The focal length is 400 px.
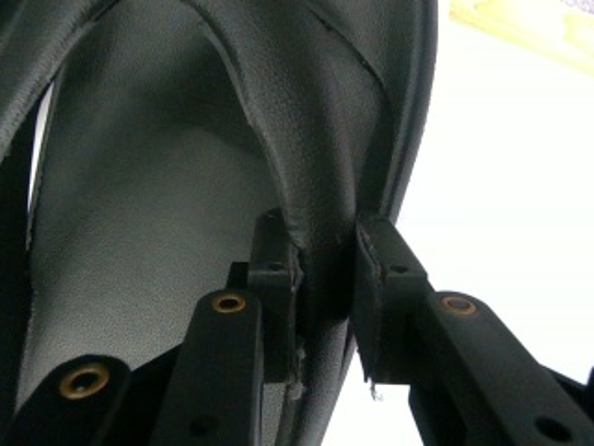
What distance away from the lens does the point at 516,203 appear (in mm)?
316

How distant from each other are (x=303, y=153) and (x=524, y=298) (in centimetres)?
29.9

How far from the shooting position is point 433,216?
1.034 ft

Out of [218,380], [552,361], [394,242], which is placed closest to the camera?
[218,380]

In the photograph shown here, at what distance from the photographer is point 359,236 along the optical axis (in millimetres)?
89

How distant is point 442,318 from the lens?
6.9 centimetres

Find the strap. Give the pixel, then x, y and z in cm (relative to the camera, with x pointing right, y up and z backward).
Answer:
(323, 214), at (0.5, 0.2, -8.5)

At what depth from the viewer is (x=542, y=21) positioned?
0.319m

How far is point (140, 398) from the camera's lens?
5.9 cm

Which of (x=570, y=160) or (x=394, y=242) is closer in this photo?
(x=394, y=242)

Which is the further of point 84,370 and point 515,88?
point 515,88

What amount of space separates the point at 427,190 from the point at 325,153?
0.253 m

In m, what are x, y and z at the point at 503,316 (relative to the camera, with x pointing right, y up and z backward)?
(0.158, -0.072, -0.314)

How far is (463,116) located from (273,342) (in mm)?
292

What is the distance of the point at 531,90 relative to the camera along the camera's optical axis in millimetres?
316

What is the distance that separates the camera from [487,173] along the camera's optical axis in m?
0.317

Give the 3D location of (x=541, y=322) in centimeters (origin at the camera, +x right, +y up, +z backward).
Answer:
(18.6, -7.6, -31.4)

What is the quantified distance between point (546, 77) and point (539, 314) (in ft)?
0.599
